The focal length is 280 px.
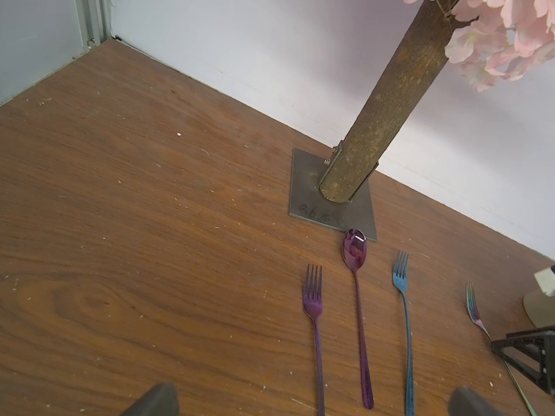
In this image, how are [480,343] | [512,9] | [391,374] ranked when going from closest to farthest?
[512,9] → [391,374] → [480,343]

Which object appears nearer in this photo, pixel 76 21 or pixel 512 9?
pixel 512 9

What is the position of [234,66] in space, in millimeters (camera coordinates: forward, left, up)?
(531, 71, 230)

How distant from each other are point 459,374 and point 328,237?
254mm

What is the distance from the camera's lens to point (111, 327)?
0.865ft

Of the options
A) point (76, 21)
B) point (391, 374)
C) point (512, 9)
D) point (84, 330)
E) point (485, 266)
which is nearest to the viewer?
point (512, 9)

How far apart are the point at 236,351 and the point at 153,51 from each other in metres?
0.504

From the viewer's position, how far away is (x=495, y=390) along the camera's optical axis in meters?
0.346

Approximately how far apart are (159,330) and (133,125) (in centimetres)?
28.6

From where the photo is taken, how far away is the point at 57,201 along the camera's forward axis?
32.7cm

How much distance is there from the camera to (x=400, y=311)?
37.8 cm

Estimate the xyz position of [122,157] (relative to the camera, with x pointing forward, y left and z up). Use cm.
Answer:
(39.3, 19.5, 5.8)

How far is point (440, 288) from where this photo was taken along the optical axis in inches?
17.16

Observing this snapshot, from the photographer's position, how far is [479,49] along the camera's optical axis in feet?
0.708

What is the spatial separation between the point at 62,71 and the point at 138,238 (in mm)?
290

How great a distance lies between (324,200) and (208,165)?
0.602 ft

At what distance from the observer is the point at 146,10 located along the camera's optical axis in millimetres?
511

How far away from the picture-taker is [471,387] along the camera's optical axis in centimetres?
33.7

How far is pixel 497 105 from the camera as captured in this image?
469 mm

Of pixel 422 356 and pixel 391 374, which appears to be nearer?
pixel 391 374

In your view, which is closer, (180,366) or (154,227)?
(180,366)

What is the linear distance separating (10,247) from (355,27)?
49.8 centimetres

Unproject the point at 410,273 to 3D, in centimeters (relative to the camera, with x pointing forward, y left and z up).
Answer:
(43.4, -22.1, -10.1)
